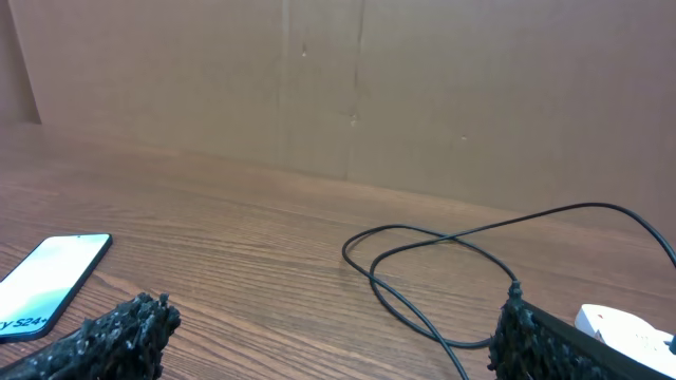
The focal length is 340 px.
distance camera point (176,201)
21.4 inches
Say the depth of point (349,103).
24.2 inches
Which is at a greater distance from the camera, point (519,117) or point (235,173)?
Point (235,173)
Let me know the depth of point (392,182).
25.2 inches
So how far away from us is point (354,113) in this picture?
24.3 inches
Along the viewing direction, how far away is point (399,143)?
24.1 inches
